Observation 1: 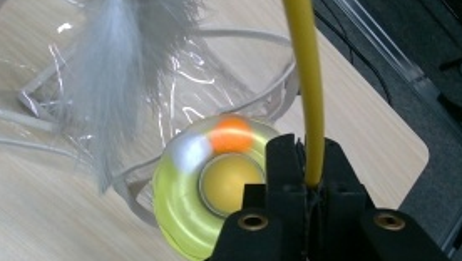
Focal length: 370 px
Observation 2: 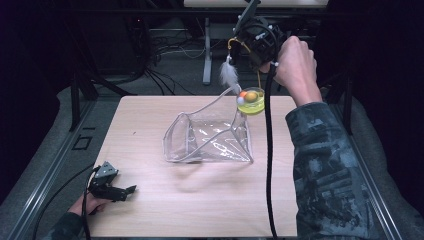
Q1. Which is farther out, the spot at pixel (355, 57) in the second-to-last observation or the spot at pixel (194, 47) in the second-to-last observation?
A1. Ranking the spot at pixel (355, 57) in the second-to-last observation and the spot at pixel (194, 47) in the second-to-last observation by depth, the farther comes out as the spot at pixel (355, 57) in the second-to-last observation.

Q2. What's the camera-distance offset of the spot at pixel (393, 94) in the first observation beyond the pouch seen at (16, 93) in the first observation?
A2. The depth of the spot at pixel (393, 94) in the first observation exceeds that of the pouch seen at (16, 93) in the first observation by 91.0 centimetres.

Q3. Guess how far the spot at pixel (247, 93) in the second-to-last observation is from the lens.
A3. The camera sees the spot at pixel (247, 93) in the second-to-last observation at a depth of 50.5 centimetres.

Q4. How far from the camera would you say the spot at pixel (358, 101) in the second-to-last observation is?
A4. The z-distance from the camera to the spot at pixel (358, 101) in the second-to-last observation is 54.8 centimetres.

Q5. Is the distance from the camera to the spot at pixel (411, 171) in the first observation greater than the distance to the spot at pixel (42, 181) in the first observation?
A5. Yes

